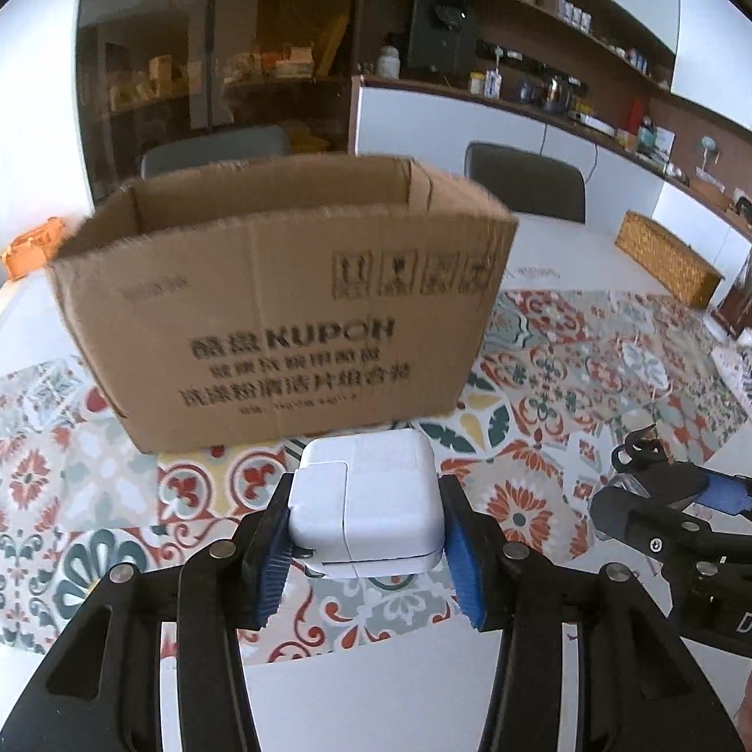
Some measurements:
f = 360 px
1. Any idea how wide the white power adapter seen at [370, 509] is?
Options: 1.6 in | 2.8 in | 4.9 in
1.6 in
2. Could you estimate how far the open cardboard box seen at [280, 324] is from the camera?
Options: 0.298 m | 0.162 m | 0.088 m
0.162 m
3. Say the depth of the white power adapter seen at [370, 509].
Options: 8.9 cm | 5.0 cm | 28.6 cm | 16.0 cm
8.9 cm
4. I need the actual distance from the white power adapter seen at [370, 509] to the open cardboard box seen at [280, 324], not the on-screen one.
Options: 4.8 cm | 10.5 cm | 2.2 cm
10.5 cm
